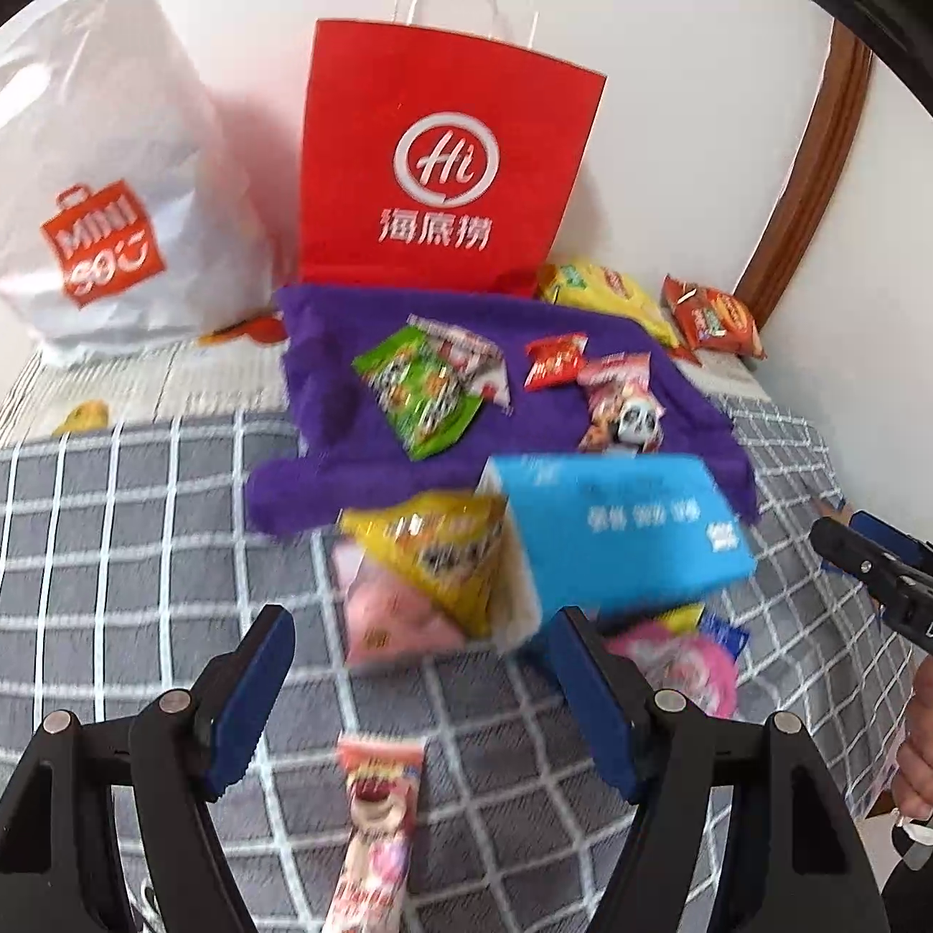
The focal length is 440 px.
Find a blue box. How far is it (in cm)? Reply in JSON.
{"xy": [617, 530], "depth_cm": 19.5}
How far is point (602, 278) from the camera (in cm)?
43.3
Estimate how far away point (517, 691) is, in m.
0.198
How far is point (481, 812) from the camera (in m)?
0.157
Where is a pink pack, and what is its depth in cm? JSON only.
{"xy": [385, 616], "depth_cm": 19.3}
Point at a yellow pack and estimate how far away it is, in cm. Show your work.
Pixel: (435, 552)
Opposite edges: (362, 549), (499, 568)
Size in pixels = √((499 − 362)² + (568 − 549)²) = 138 px
True size ≈ 6.0 cm
Depth = focal length × true size / size in pixels = 440 × 6.0 / 138 = 19.1 cm
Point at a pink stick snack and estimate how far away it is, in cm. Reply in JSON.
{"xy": [374, 825], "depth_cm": 13.3}
